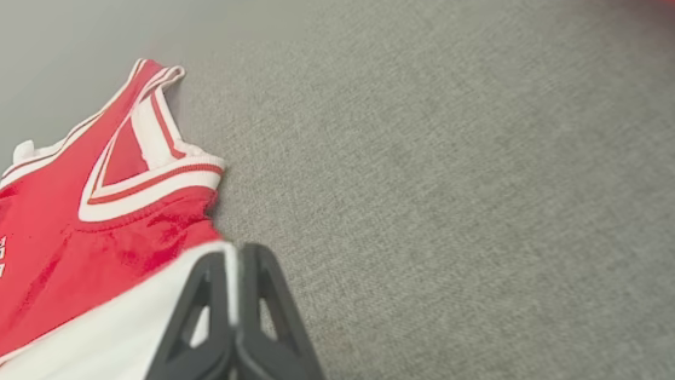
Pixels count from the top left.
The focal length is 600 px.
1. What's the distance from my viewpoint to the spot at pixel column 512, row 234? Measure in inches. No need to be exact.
approx. 6 in
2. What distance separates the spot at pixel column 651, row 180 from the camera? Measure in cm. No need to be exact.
approx. 14 cm
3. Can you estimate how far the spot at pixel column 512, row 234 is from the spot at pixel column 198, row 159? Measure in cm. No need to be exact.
approx. 14 cm
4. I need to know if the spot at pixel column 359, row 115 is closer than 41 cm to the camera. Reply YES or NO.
YES
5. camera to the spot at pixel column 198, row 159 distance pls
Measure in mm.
approx. 243 mm
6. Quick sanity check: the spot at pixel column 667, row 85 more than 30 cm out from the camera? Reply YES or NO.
NO
